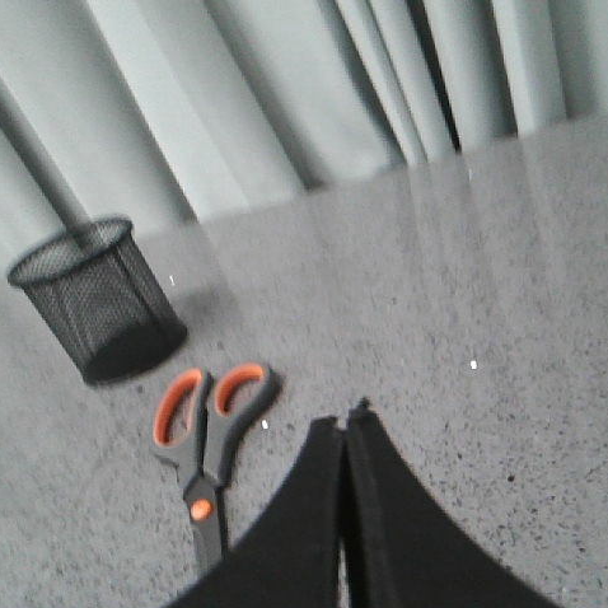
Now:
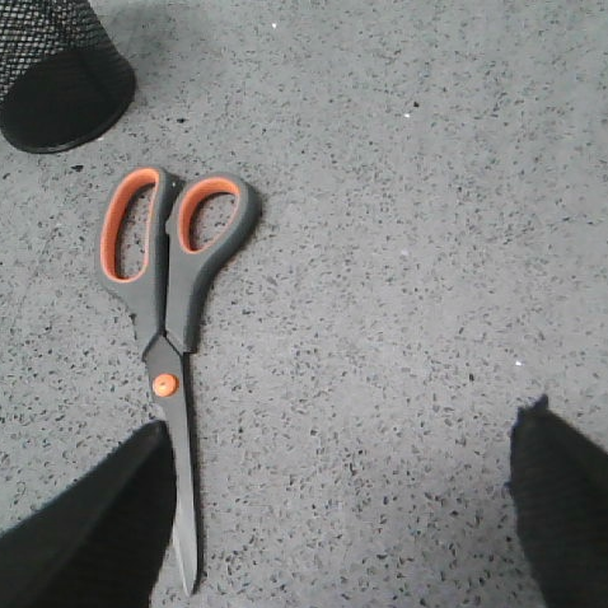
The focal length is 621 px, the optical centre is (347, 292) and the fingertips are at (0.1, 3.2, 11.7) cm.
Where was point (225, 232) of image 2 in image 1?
[252, 398]
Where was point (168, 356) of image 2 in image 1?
[205, 490]
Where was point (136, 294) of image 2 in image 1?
[180, 451]
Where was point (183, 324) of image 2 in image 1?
[218, 464]
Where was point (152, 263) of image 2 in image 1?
[193, 428]
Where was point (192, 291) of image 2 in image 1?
[225, 441]
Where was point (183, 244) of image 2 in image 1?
[219, 411]
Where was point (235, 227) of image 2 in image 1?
[260, 393]
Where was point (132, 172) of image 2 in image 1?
[181, 375]
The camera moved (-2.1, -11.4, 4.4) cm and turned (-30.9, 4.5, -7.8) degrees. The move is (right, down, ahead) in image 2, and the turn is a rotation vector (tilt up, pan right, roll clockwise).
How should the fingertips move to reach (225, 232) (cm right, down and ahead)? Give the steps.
Match in image 1: (252, 398)
Lens distortion: small
Without the rotation = (252, 398) rotated by (30.9, -4.5, 7.8) degrees = (202, 31)
Shift in y = 31 - 232 = -201 px
Pixels from centre = 31 - 292 = -261 px
Depth = (focal length * move down - pixels from centre * move ahead) / shift = (621 * (-11.4) - (-261) * 4.4) / (-201) = (-7079.4 - (-1148.4)) / (-201) = -5931 / (-201) = 29.5 cm
Right of the camera = (x - centre x) * depth / focal length = (225 - 347) * 29.5 / 621 = -5.8 cm
Down from the camera = (y - centre y) * depth / focal length = (232 - 292) * 29.5 / 621 = -2.9 cm
From the fingertips = (right, down, depth) - fingertips = (-5.8, -2.9, 29.5) - (0.1, 3.2, 11.7) = (-5.9, -6.1, 17.8) cm
Between the fingers? no
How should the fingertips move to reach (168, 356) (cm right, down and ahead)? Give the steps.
Match in image 1: (205, 490)
Lens distortion: small
Without the rotation = (205, 490) rotated by (30.9, -4.5, 7.8) degrees = (151, 123)
Shift in y = 123 - 356 = -233 px
Pixels from centre = 123 - 292 = -169 px
Depth = (focal length * move down - pixels from centre * move ahead) / shift = (621 * (-11.4) - (-169) * 4.4) / (-233) = (-7079.4 - (-743.6)) / (-233) = -6335.8 / (-233) = 27.2 cm
Right of the camera = (x - centre x) * depth / focal length = (168 - 347) * 27.2 / 621 = -7.8 cm
Down from the camera = (y - centre y) * depth / focal length = (356 - 292) * 27.2 / 621 = 2.8 cm
From the fingertips = (right, down, depth) - fingertips = (-7.8, 2.8, 27.2) - (0.1, 3.2, 11.7) = (-7.9, -0.4, 15.5) cm
Between the fingers? no
